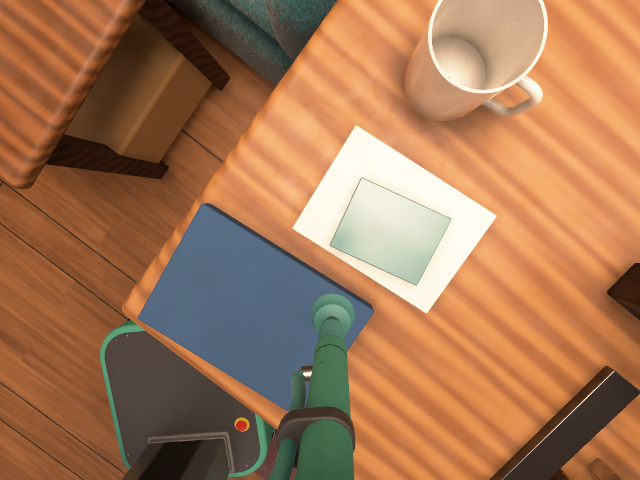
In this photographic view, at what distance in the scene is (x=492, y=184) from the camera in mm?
396

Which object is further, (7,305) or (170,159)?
(7,305)

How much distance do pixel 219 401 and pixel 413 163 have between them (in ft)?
3.044

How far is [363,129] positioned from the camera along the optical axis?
396 mm

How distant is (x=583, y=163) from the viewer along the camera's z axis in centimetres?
38.7

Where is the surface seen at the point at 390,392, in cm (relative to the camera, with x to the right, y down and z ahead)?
(10.3, 22.3, 44.0)

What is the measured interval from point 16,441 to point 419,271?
6.347 ft

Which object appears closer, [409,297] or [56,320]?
[409,297]

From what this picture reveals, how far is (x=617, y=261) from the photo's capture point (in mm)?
400

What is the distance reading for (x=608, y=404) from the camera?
0.410 meters

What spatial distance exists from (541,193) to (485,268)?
120 mm

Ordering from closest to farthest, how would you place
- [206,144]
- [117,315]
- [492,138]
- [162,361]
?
[492,138], [162,361], [206,144], [117,315]

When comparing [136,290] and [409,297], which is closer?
[409,297]

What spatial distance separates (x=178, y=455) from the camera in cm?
88.9

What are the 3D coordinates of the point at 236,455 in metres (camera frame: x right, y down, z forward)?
(-0.267, 0.689, 0.963)

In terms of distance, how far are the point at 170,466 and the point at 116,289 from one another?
0.696 m

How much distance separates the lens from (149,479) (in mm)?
817

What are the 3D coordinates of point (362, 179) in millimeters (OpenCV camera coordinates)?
(55, -78, 389)

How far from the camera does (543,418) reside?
0.432m

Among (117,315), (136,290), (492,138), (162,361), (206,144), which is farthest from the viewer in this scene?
(117,315)

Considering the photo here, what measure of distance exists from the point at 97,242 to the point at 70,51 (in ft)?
2.698

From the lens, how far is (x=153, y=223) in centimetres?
117.1

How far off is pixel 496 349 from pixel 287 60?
766mm
